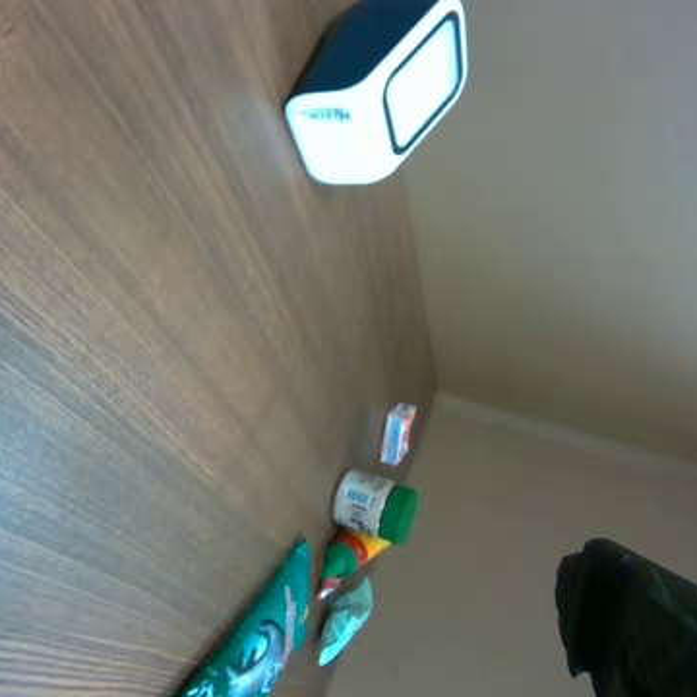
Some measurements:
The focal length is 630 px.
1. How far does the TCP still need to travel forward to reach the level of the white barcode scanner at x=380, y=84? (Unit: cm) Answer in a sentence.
In the gripper's forward direction, the gap from the tips to the white barcode scanner at x=380, y=84 measures 36.4 cm.
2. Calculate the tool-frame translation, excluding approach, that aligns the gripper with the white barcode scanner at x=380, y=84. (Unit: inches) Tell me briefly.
You'd move 2.6 in right and 1.9 in up.
